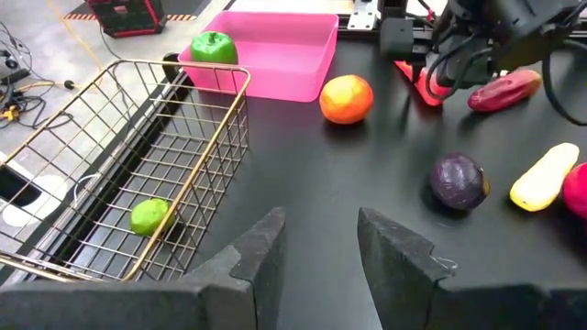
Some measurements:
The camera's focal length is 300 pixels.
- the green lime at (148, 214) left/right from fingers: Left 187 millimetres
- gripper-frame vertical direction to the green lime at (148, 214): Down
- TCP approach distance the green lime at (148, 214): 214 millimetres
